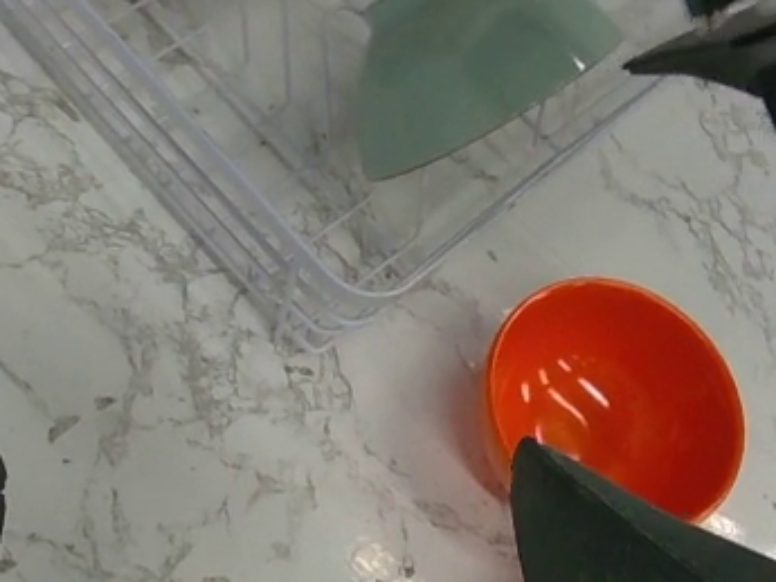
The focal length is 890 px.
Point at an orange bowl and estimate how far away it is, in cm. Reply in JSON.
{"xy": [603, 376], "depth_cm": 39.5}
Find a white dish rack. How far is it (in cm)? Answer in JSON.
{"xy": [214, 57], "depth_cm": 45.6}
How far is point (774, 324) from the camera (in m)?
0.452
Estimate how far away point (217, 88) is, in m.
0.449
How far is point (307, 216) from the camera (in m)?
0.430
